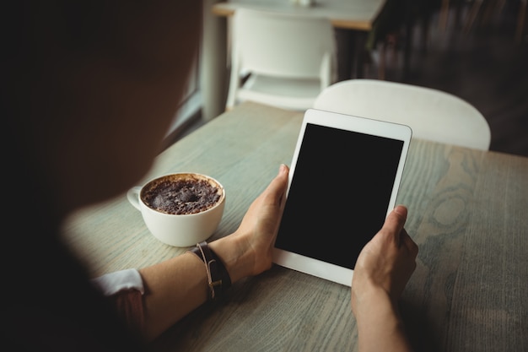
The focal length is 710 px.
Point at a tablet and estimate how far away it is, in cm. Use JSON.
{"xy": [339, 192], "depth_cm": 86.0}
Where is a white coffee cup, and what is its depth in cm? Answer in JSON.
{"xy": [179, 221], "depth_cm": 83.1}
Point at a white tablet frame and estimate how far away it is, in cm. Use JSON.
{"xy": [347, 126], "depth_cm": 87.4}
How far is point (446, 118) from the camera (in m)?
1.183
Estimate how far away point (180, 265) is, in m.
0.799
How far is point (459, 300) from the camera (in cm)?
80.3
